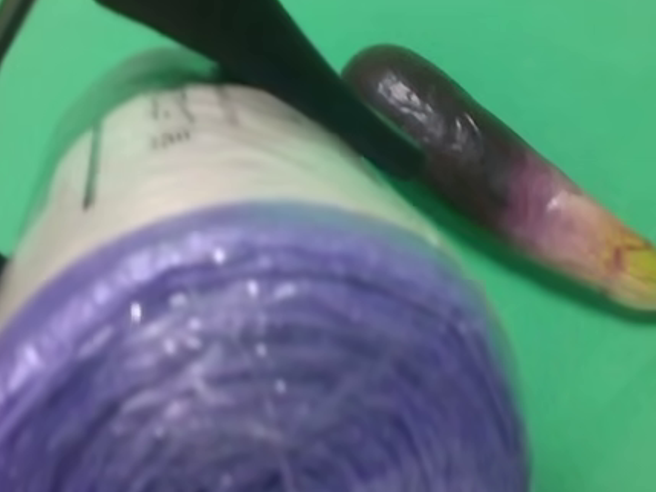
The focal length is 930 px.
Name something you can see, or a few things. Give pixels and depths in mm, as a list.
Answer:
- dark purple eggplant [490, 153]: 358 mm

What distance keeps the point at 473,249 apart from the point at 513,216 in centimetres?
3.9

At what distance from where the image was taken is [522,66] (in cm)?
39.6

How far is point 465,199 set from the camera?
36.3cm

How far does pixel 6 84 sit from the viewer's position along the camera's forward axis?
17.62 inches

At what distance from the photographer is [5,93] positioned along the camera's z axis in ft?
1.468

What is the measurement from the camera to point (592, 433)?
377mm

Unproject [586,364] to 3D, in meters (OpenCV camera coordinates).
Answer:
(0.103, 0.047, 0.380)

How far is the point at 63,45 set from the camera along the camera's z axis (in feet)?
1.454

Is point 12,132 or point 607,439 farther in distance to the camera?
point 12,132

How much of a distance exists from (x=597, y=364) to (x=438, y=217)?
8.6cm

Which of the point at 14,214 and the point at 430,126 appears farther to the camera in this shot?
the point at 14,214

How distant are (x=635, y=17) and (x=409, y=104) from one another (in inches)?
4.11

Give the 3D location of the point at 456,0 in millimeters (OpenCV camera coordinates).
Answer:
(56, -107, 404)

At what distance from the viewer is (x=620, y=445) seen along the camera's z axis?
0.374m

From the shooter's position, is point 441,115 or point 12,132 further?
point 12,132

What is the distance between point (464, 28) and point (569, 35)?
4.4cm

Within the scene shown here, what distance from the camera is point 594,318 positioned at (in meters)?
0.380
